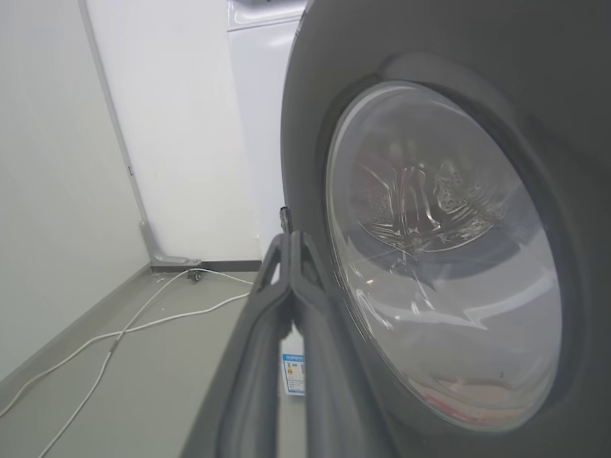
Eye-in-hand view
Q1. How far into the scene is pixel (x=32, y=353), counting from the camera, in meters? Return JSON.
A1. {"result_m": 0.820}

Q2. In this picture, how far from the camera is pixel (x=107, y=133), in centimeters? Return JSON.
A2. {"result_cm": 106.7}

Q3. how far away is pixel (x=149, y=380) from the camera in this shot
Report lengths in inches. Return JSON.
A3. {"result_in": 32.3}

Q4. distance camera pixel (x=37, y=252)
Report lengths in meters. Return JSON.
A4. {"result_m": 0.835}

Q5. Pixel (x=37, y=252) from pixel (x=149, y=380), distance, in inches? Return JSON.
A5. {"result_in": 18.3}

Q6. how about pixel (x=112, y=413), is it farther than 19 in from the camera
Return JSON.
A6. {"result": true}

